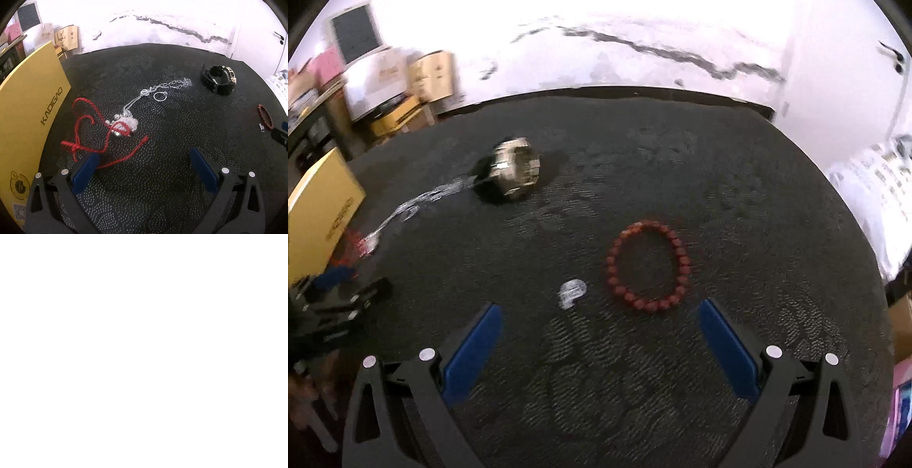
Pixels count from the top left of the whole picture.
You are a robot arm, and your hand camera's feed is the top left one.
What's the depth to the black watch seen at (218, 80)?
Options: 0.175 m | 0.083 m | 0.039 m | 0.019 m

0.175 m

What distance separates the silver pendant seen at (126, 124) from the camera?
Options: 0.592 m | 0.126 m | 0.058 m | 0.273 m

0.126 m

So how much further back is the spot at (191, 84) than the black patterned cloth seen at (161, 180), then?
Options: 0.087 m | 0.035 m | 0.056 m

0.087 m

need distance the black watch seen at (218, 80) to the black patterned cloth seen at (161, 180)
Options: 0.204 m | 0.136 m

0.204 m

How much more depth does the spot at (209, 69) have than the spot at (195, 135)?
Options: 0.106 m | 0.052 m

0.052 m

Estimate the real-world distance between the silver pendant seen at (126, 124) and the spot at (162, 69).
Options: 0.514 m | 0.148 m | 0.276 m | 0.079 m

0.148 m

